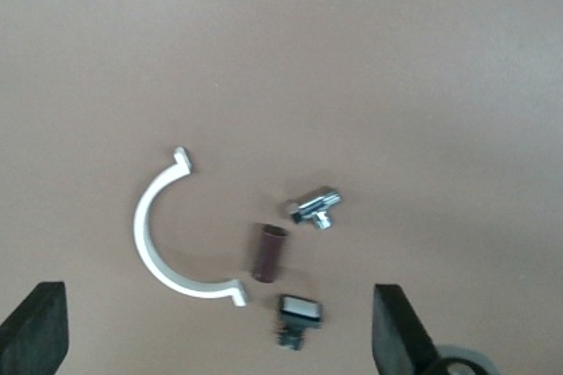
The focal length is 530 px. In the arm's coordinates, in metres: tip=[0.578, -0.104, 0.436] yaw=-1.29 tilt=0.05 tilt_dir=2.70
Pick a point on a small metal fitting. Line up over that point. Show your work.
Small metal fitting: at (309, 208)
Going straight down, the gripper lands at: (256, 122)
Error right in the image ≈ 0.060 m
Error up in the image ≈ -0.099 m
Image right, in the arm's axes = (cos(yaw), sin(yaw)) = (cos(-1.29), sin(-1.29)) = (0.277, -0.961)
Image up, in the arm's axes = (-sin(yaw), cos(yaw)) = (0.961, 0.277)
Move = error right · image right + error up · image up = 0.060 · (0.277, -0.961) + (-0.099) · (0.961, 0.277) = (-0.079, -0.085) m
New position = tip + move = (0.578, -0.104) + (-0.079, -0.085) = (0.499, -0.189) m
Distance to move = √((-0.079)² + (-0.085)²) = 0.116 m
Lined up already (within 0.02 m)? 0.116 ≥ 0.02, so no
